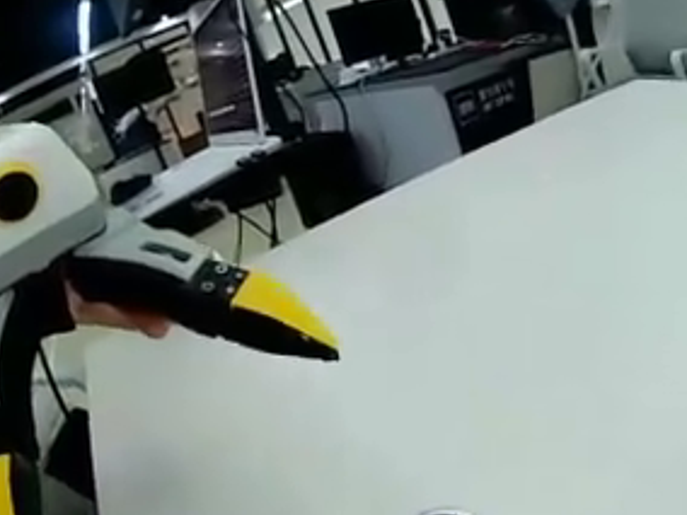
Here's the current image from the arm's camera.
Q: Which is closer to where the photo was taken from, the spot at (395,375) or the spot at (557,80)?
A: The spot at (395,375).
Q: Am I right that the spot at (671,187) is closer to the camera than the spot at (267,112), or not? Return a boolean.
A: True
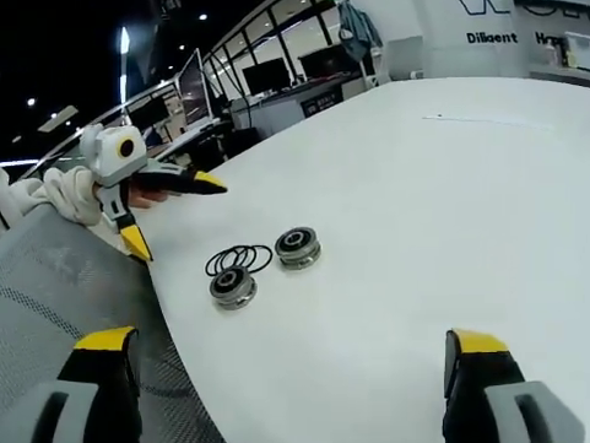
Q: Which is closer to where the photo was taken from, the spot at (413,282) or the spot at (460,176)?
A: The spot at (413,282).
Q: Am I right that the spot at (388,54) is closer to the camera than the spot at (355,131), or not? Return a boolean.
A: False
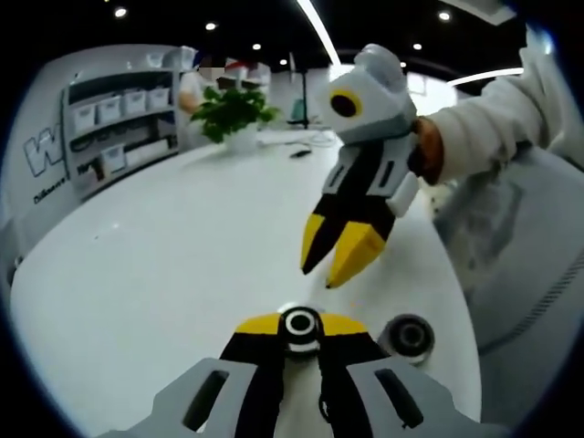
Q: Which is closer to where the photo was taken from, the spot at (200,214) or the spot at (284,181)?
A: The spot at (200,214).
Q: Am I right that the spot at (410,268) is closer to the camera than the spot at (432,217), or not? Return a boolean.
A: True
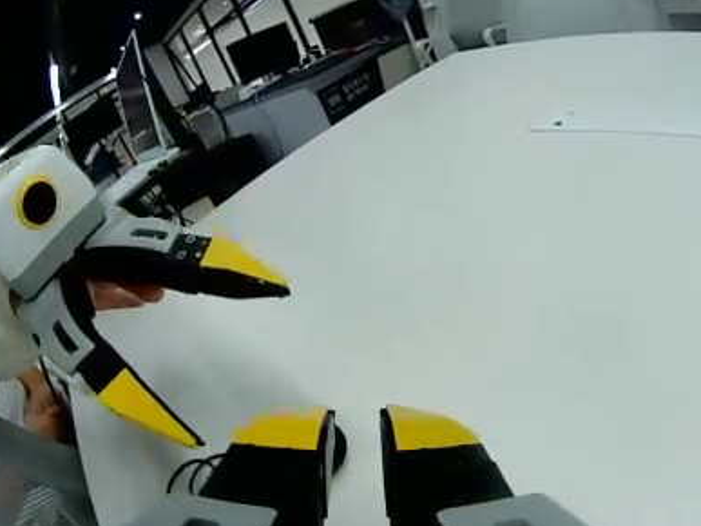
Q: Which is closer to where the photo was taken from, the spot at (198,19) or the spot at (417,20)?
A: The spot at (417,20).
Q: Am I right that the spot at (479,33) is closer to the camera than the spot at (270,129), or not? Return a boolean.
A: True
